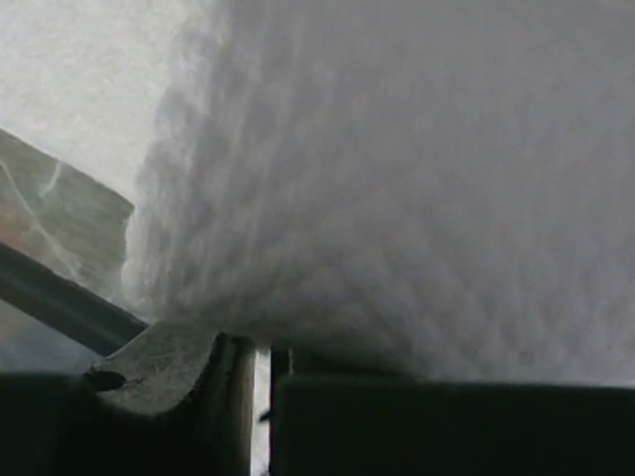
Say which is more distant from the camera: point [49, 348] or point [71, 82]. That's point [49, 348].
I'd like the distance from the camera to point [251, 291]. I'd estimate 9.0 centimetres.
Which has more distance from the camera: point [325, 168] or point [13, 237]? Farther: point [13, 237]
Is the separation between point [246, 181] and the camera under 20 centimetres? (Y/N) Y
